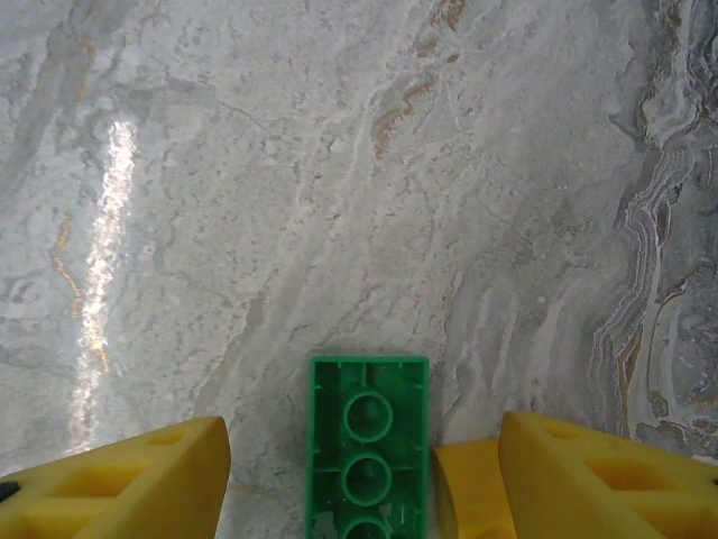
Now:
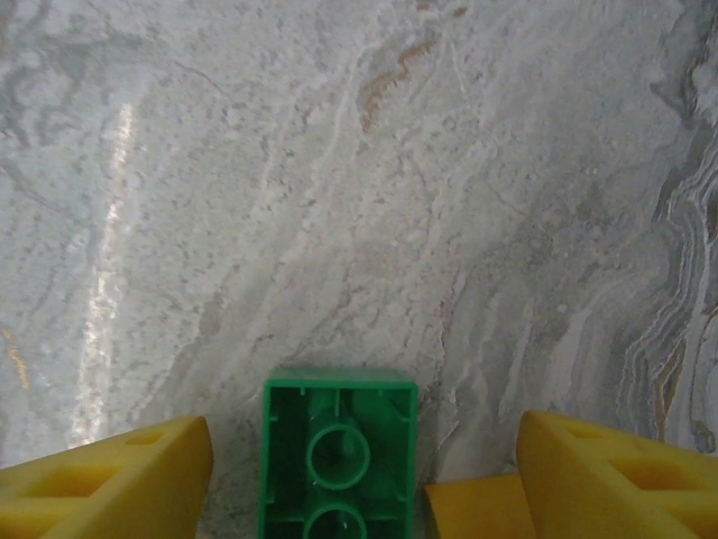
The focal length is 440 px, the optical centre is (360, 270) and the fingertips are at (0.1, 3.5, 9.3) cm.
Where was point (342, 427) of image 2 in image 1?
[370, 393]
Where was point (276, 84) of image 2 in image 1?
[305, 120]
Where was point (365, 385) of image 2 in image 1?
[387, 360]
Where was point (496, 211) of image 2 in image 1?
[486, 221]
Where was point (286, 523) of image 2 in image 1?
[325, 473]
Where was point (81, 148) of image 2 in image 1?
[147, 175]
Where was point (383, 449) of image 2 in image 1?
[400, 415]
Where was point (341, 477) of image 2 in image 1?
[370, 433]
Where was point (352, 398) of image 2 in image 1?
[374, 374]
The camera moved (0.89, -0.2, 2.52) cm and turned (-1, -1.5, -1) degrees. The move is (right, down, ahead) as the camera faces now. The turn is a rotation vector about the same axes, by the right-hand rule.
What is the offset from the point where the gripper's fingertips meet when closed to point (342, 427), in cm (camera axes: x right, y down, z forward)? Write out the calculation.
Same point in image 1: (370, 393)
Lens distortion: small
Without the rotation = (370, 393) rotated by (1, 1.5, 1) degrees = (379, 385)
Disparity in y = 385 − 427 = -42 px
Pixels from centre = 385 − 270 = 115 px
Depth = (focal length × move down − pixels from centre × move ahead) ÷ disparity = (440 × (-0.2) − 115 × 2.52) ÷ (-42) = (-88 − 289.8) ÷ (-42) = -377.8 ÷ (-42) = 9.0 cm
Right of the camera = (x − centre x) × depth ÷ focal length = (342 − 360) × 9.0 ÷ 440 = -0.4 cm
Down from the camera = (y − centre y) × depth ÷ focal length = (427 − 270) × 9.0 ÷ 440 = 3.2 cm
From the fingertips = (right, down, depth) − fingertips = (-0.4, 3.2, 9.0) − (0.1, 3.5, 9.3) = (-0.5, -0.3, -0.3) cm
Would closing now pinch that exact spot? yes
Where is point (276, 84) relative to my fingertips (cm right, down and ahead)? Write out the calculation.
Same point in image 1: (305, 120)
Lens distortion: small
Without the rotation = (305, 120) rotated by (1, 1.5, 1) degrees = (319, 111)
Disparity in x = 319 − 276 = 43 px
Pixels from centre = 319 − 360 = -41 px
Depth = (focal length × move right − pixels from centre × move ahead) ÷ disparity = (440 × 0.89 − (-41) × 2.52) ÷ 43 = (391.6 − (-103.32)) ÷ 43 = 494.92 ÷ 43 = 11.5 cm
Right of the camera = (x − centre x) × depth ÷ focal length = (276 − 360) × 11.5 ÷ 440 = -2.2 cm
Down from the camera = (y − centre y) × depth ÷ focal length = (84 − 270) × 11.5 ÷ 440 = -4.9 cm
From the fingertips = (right, down, depth) − fingertips = (-2.2, -4.9, 11.5) − (0.1, 3.5, 9.3) = (-2.3, -8.4, 2.2) cm
Would closing now pinch that exact spot? no
